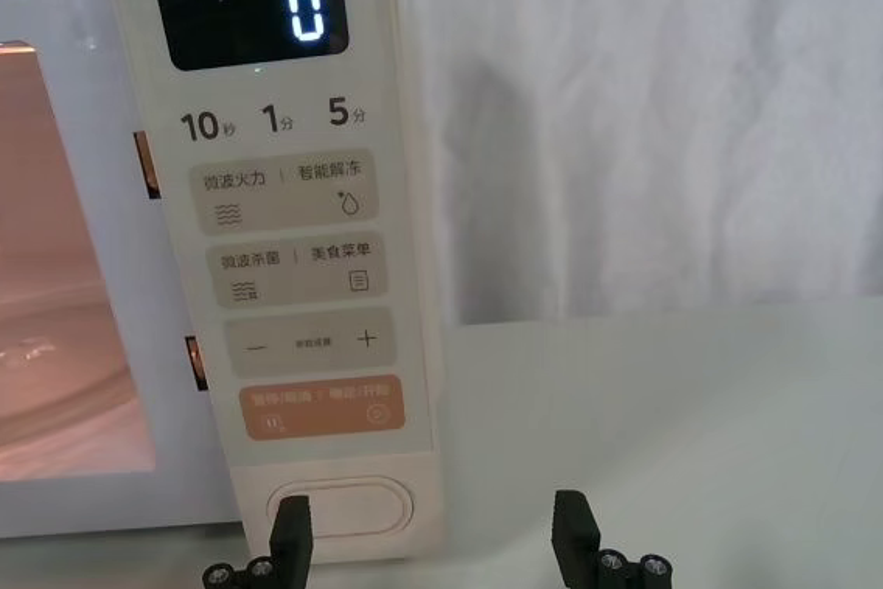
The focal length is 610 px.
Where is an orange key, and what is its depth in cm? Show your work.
Pixel: (321, 409)
Edge pixels: (243, 415), (404, 401)
Apparent size = √((404 - 243)² + (415 - 401)²) = 162 px
Physical size ≈ 5.9 cm
Distance = focal length · physical size / apparent size = 610 · 5.9 / 162 = 22.2 cm
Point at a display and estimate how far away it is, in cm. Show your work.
Pixel: (251, 16)
Edge pixels: (164, 28), (344, 6)
Apparent size = √((344 - 164)² + (28 - 6)²) = 181 px
Physical size ≈ 5.2 cm
Distance = focal length · physical size / apparent size = 610 · 5.2 / 181 = 17.5 cm
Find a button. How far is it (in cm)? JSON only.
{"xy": [341, 508], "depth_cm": 24.0}
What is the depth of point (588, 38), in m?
0.471
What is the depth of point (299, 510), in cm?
16.5
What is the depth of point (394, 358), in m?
0.214
